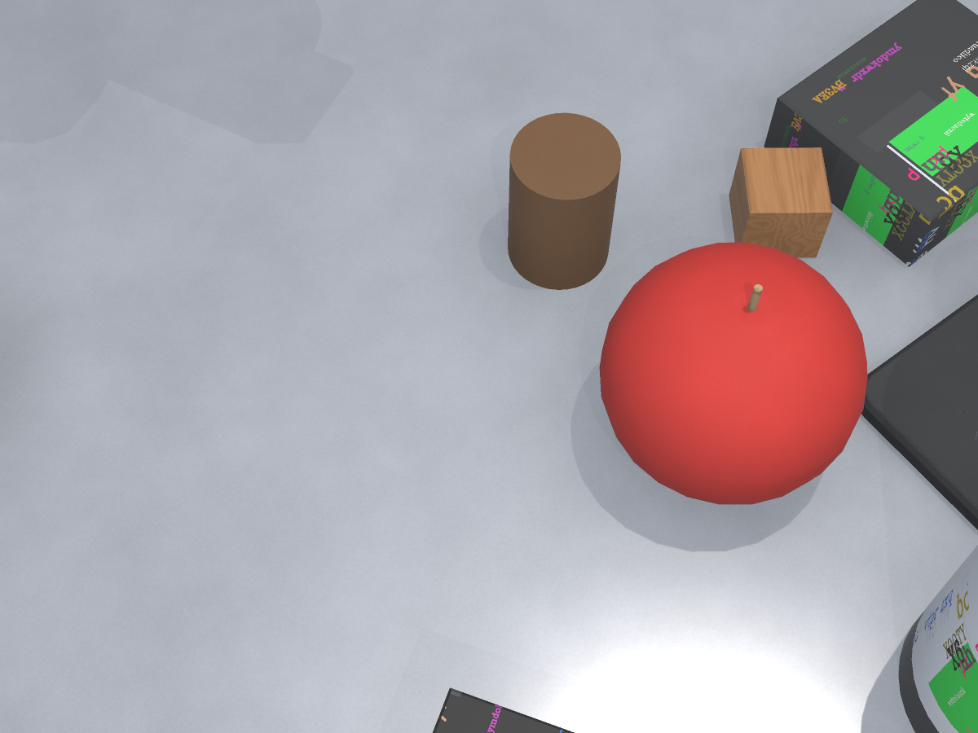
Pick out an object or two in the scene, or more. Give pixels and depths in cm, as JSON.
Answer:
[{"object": "cube", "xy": [781, 199], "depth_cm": 45.6}]

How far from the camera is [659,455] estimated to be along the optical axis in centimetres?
39.0

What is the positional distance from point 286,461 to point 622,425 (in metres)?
0.114

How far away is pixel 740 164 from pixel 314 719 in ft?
0.777

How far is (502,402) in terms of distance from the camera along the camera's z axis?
1.471 feet

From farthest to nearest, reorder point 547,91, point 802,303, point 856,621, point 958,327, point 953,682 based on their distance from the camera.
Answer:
point 547,91 > point 958,327 > point 856,621 > point 802,303 > point 953,682

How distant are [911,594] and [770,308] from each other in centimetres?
10.7

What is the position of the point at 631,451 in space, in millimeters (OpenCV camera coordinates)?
(43, 26, 402)

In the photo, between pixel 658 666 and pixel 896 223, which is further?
pixel 896 223

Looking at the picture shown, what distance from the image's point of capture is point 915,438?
0.433 m

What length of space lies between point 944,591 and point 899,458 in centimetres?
7.6

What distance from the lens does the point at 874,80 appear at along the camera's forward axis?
0.483 meters

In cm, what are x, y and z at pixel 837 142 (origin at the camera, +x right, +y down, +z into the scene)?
(12.2, -7.9, 46.8)

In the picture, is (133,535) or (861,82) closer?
(133,535)

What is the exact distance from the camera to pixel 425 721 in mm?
394

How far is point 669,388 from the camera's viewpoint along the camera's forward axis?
379mm

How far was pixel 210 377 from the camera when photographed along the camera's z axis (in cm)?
45.3

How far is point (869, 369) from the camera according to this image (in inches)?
17.92
